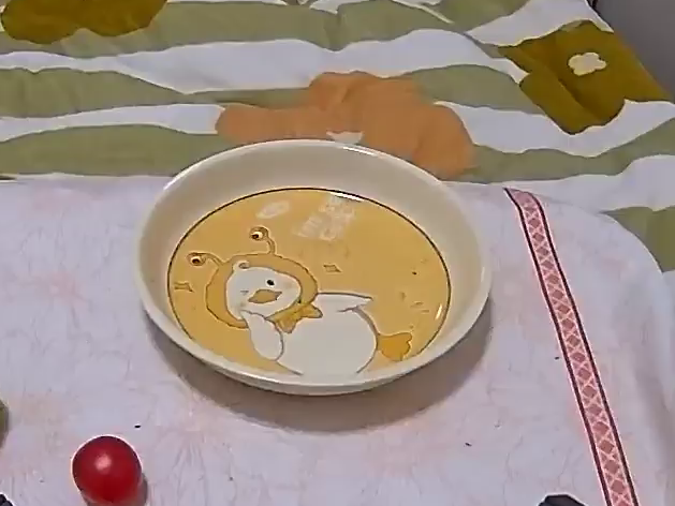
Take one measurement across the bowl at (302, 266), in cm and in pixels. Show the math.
Real span ~ 19.6 cm
Edge pixels: (136, 267), (488, 267)
Apparent span = 488 - 136 = 352 px
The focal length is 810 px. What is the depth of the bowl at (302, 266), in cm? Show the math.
Distance = focal length * real span / apparent span = 810 * 19.6 / 352 = 45.1 cm
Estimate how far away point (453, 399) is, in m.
0.41
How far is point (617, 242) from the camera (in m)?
0.48
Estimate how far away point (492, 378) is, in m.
0.42
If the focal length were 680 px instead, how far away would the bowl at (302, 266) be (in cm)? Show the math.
Distance = focal length * real span / apparent span = 680 * 19.6 / 352 = 37.9 cm
